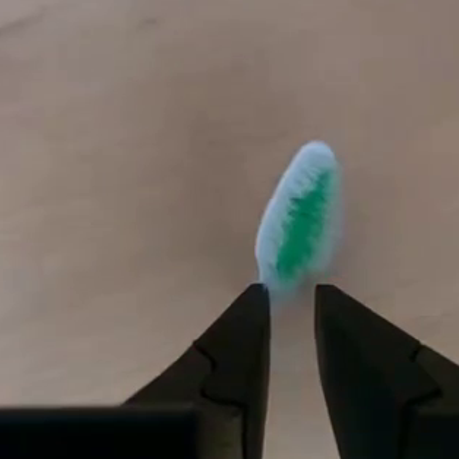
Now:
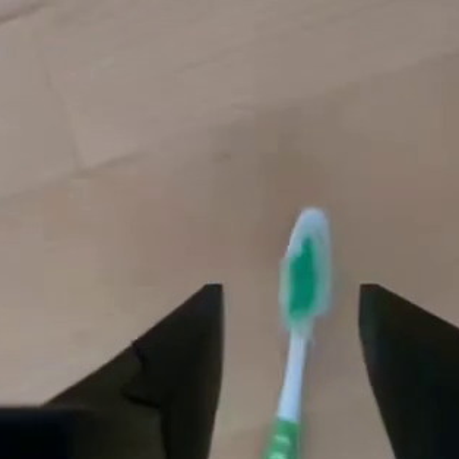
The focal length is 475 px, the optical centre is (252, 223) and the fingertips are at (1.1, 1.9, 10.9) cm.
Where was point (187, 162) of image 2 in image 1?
[104, 33]
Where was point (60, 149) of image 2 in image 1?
out of view
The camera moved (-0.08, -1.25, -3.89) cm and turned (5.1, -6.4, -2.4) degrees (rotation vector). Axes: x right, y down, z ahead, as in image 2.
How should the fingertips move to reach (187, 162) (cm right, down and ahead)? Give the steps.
Same point in image 1: (104, 33)
Lens distortion: small
With the camera's turn undone = (104, 33) rotated by (-5.1, 6.4, 2.4) degrees = (171, 80)
Disparity in y = 80 − 162 = -82 px
Pixels from centre = 80 − 223 = -143 px
Depth = (focal length × move down − pixels from centre × move ahead) / disparity = (475 × (-1.25) − (-143) × (-3.89)) / (-82) = (-593.75 − 556.27) / (-82) = -1150.02 / (-82) = 14.0 cm
Right of the camera = (x − centre x) × depth / focal length = (187 − 252) × 14.0 / 475 = -1.9 cm
Down from the camera = (y − centre y) × depth / focal length = (162 − 223) × 14.0 / 475 = -1.8 cm
Offset = (right, down, depth) − fingertips = (-1.9, -1.8, 14.0) − (1.1, 1.9, 10.9) = (-3.0, -3.7, 3.1) cm
Between the fingers? no
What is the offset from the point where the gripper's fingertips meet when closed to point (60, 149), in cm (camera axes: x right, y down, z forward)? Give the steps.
Same point in image 1: out of view, so can't triangulate
Depth by eye ≈ 14.0 cm
Right of the camera = (x − centre x) × depth / focal length = (60 − 252) × 14.0 / 475 = -5.7 cm
Down from the camera = (y − centre y) × depth / focal length = (149 − 223) × 14.0 / 475 = -2.2 cm
Offset = (right, down, depth) − fingertips = (-5.7, -2.2, 14.0) − (1.1, 1.9, 10.9) = (-6.8, -4.1, 3.1) cm
Between the fingers? no
